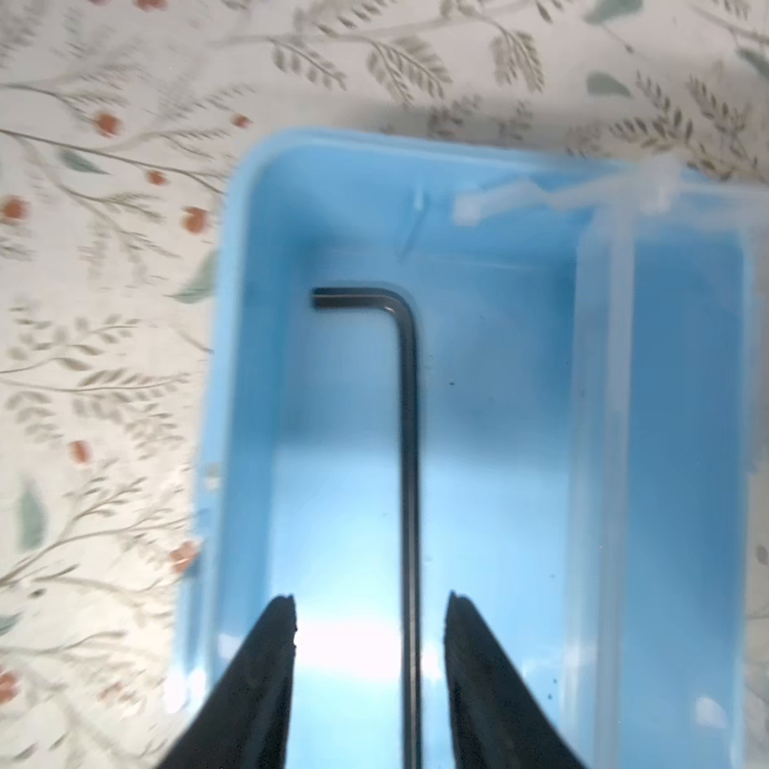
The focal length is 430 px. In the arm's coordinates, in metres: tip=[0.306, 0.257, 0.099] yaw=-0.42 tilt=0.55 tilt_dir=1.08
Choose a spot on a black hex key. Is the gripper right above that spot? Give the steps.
Black hex key: pixel (407, 466)
Spot straight below the gripper: (358, 520)
Offset right in the image ≈ 0.021 m
Offset up in the image ≈ 0.021 m
Image right, in the arm's axes = (cos(yaw), sin(yaw)) = (cos(-0.42), sin(-0.42)) = (0.913, -0.408)
Image up, in the arm's axes = (-sin(yaw), cos(yaw)) = (0.408, 0.913)
Move = offset right × image right + offset up × image up = 0.021 × (0.913, -0.408) + 0.021 × (0.408, 0.913) = (0.028, 0.011) m
Target = tip + move = (0.306, 0.257) + (0.028, 0.011) = (0.334, 0.268) m
Distance to move = √(0.028² + 0.011²) = 0.030 m
Lined up (within 0.02 m)? 0.030 ≥ 0.02, so no
